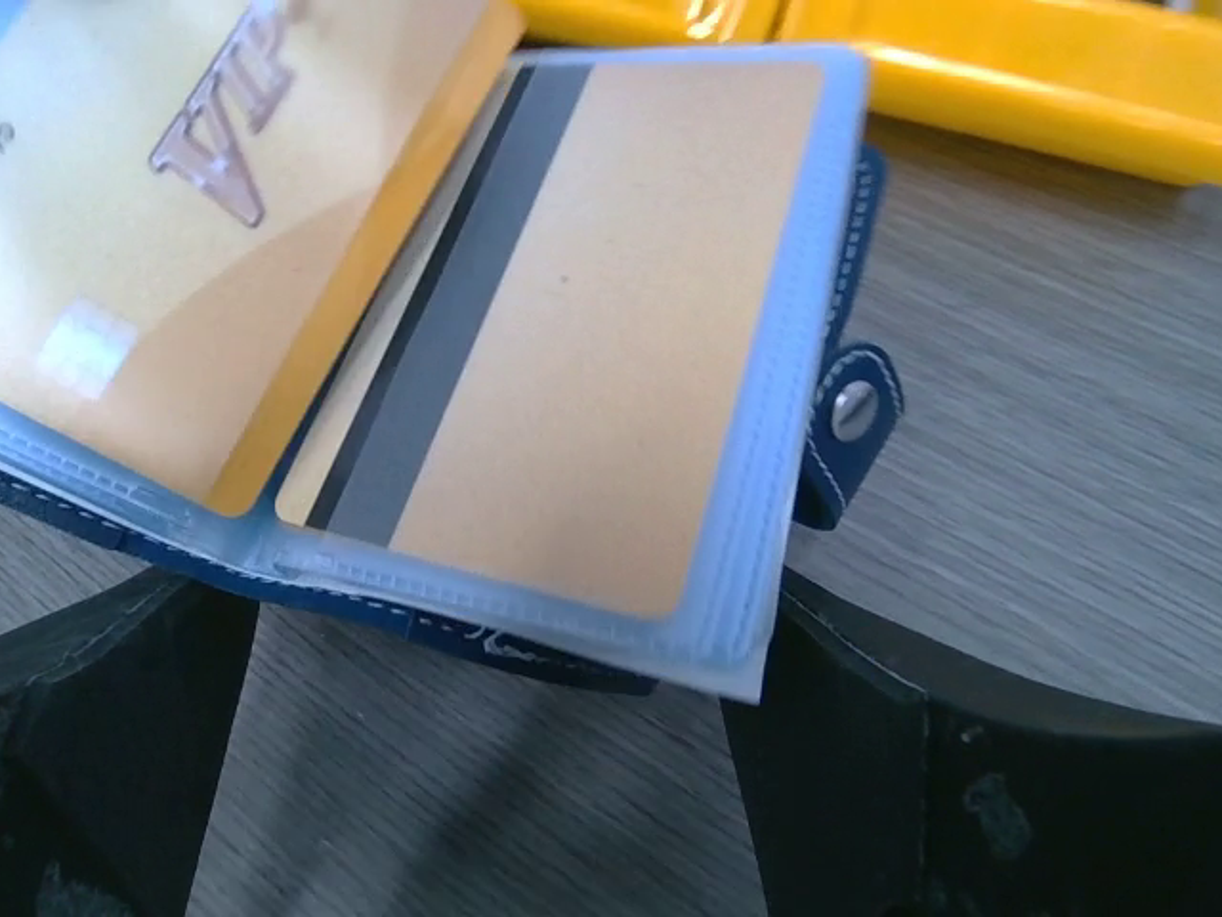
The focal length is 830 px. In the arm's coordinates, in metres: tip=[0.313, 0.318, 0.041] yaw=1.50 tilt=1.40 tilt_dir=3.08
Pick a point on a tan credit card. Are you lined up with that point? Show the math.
Tan credit card: at (126, 243)
Spot straight below the gripper: (476, 553)
Gap right in the picture ≈ -0.038 m
Gap up in the picture ≈ 0.012 m
Picture right, in the arm's axes = (cos(yaw), sin(yaw)) = (cos(1.50), sin(1.50)) = (0.071, 0.997)
Picture up, in the arm's axes = (-sin(yaw), cos(yaw)) = (-0.997, 0.071)
Move = gap right · picture right + gap up · picture up = -0.038 · (0.071, 0.997) + 0.012 · (-0.997, 0.071) = (-0.015, -0.037) m
New position = tip + move = (0.313, 0.318) + (-0.015, -0.037) = (0.298, 0.281) m
Length of the move = √((-0.015)² + (-0.037)²) = 0.040 m
Lined up (within 0.02 m)? 0.040 ≥ 0.02, so no
